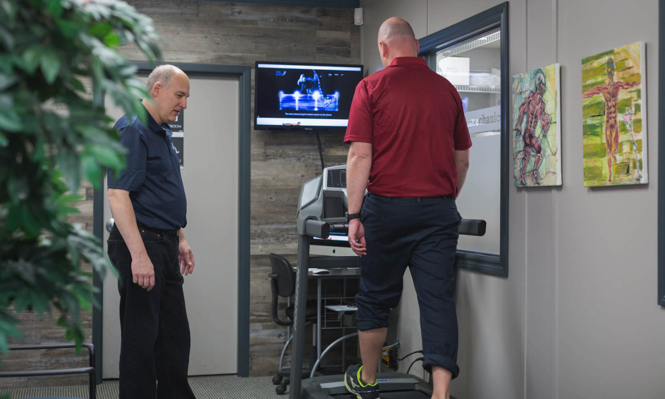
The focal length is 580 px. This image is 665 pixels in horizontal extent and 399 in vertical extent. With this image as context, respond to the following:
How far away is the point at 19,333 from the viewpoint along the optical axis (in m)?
0.64

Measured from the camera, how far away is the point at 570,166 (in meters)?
2.11

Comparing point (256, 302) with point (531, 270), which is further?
point (256, 302)

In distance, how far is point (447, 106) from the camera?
223 centimetres

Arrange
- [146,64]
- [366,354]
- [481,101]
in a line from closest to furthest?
[366,354]
[481,101]
[146,64]

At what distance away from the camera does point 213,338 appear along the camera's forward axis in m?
3.93

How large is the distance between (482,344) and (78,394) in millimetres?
2427

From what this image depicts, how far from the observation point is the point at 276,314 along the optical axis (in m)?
3.60

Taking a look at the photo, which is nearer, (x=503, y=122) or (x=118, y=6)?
(x=118, y=6)

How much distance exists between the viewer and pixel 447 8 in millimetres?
3035

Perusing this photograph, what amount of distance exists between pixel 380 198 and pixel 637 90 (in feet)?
3.04

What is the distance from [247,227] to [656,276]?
8.67 feet

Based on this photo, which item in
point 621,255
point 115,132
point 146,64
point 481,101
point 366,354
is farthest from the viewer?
point 146,64

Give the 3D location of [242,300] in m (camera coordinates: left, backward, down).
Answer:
(0.61, -3.90, 0.68)

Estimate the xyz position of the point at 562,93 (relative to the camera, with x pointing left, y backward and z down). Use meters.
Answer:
(-0.86, -2.15, -0.39)

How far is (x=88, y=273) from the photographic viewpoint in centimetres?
76

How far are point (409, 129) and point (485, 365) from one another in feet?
4.00

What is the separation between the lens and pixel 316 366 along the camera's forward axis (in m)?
3.44

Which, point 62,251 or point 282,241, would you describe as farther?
point 282,241

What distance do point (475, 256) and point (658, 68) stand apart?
125 centimetres

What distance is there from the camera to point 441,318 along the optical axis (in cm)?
206

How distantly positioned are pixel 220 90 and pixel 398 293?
2.26m

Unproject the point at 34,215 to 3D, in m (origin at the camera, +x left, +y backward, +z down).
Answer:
(0.35, -0.67, 0.02)
